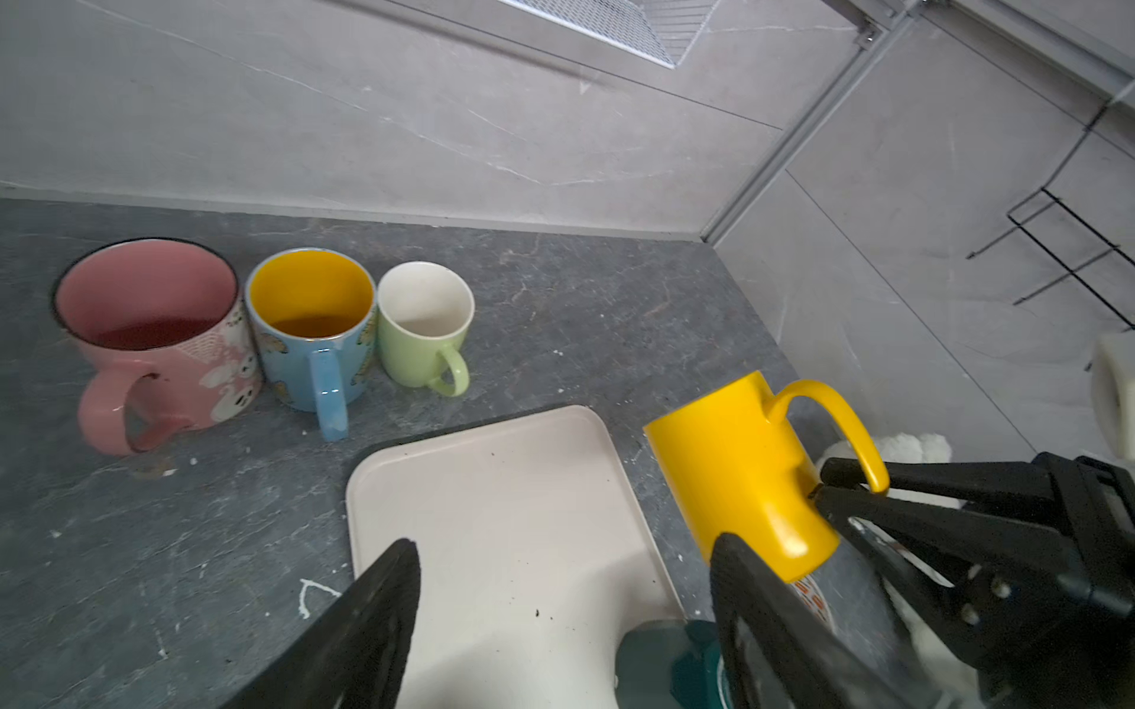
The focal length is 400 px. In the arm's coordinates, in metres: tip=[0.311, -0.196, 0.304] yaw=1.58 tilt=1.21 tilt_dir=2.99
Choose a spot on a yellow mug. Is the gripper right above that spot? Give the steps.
Yellow mug: at (739, 471)
Where the gripper would land: (415, 660)
Gap right in the image ≈ 0.123 m
Gap up in the image ≈ 0.063 m
Image right, in the arm's axes = (cos(yaw), sin(yaw)) = (cos(1.58), sin(1.58)) = (-0.009, 1.000)
Image up, in the arm's axes = (-sin(yaw), cos(yaw)) = (-1.000, -0.009)
Move = gap right × image right + gap up × image up = 0.123 × (-0.009, 1.000) + 0.063 × (-1.000, -0.009) = (-0.064, 0.122) m
Target = tip + move = (0.311, -0.196) + (-0.064, 0.122) = (0.247, -0.074) m
Distance to move = √((-0.064)² + 0.122²) = 0.138 m
Lined up (within 0.02 m)? 0.138 ≥ 0.02, so no
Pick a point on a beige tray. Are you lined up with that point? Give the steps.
Beige tray: at (514, 503)
Where the gripper would land: (415, 660)
Gap right in the image ≈ 0.066 m
Gap up in the image ≈ 0.115 m
Image right, in the arm's axes = (cos(yaw), sin(yaw)) = (cos(1.58), sin(1.58)) = (-0.009, 1.000)
Image up, in the arm's axes = (-sin(yaw), cos(yaw)) = (-1.000, -0.009)
Move = gap right × image right + gap up × image up = 0.066 × (-0.009, 1.000) + 0.115 × (-1.000, -0.009) = (-0.116, 0.065) m
Target = tip + move = (0.311, -0.196) + (-0.116, 0.065) = (0.195, -0.131) m
Distance to move = √((-0.116)² + 0.065²) = 0.133 m
Lined up (within 0.02 m)? 0.133 ≥ 0.02, so no
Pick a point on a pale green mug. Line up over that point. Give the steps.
Pale green mug: at (423, 293)
Where the gripper would land: (415, 660)
Gap right in the image ≈ -0.064 m (as if seen from straight overhead; perspective puts the point's pixel right of the landing spot)
Gap up in the image ≈ 0.264 m
Image right, in the arm's axes = (cos(yaw), sin(yaw)) = (cos(1.58), sin(1.58)) = (-0.009, 1.000)
Image up, in the arm's axes = (-sin(yaw), cos(yaw)) = (-1.000, -0.009)
Move = gap right × image right + gap up × image up = -0.064 × (-0.009, 1.000) + 0.264 × (-1.000, -0.009) = (-0.263, -0.066) m
Target = tip + move = (0.311, -0.196) + (-0.263, -0.066) = (0.048, -0.262) m
Distance to move = √((-0.263)² + (-0.066)²) = 0.271 m
Lined up before the move (within 0.02 m)? 0.271 ≥ 0.02, so no
